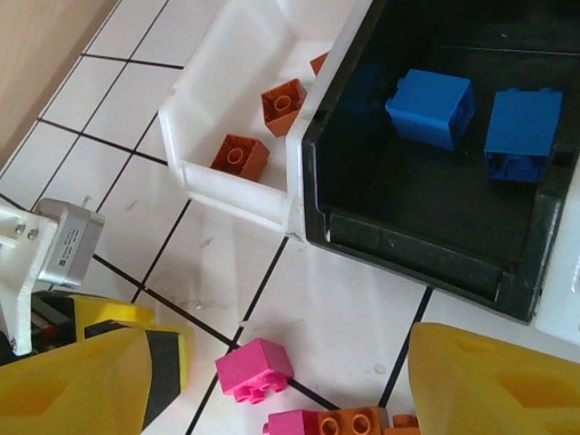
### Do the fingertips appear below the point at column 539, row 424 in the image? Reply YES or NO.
NO.

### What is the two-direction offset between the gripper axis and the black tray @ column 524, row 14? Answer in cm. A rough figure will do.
The sideways and vertical offset from the gripper's axis to the black tray @ column 524, row 14 is 15 centimetres to the right and 5 centimetres up.

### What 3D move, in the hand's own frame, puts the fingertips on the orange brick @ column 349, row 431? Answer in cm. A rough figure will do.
It's 4 centimetres to the right, 13 centimetres down and 7 centimetres forward in the gripper's frame.

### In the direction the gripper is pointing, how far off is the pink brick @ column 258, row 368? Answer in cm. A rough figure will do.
11 centimetres along the approach axis.

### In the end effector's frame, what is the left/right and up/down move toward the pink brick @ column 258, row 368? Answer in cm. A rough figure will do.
In gripper coordinates, pointing the fingers straight at the pink brick @ column 258, row 368 calls for a shift of 1 centimetre to the left and 13 centimetres down.

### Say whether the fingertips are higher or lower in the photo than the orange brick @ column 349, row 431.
The fingertips are higher in the photo.

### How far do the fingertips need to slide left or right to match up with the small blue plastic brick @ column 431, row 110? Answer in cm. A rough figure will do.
Roughly 9 centimetres to the right.

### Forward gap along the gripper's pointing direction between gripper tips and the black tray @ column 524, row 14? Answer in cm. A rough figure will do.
21 centimetres along the approach axis.

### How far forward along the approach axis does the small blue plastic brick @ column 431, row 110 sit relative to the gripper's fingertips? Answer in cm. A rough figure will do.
Close to 19 centimetres.

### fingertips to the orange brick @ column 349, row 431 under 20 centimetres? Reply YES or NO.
YES.

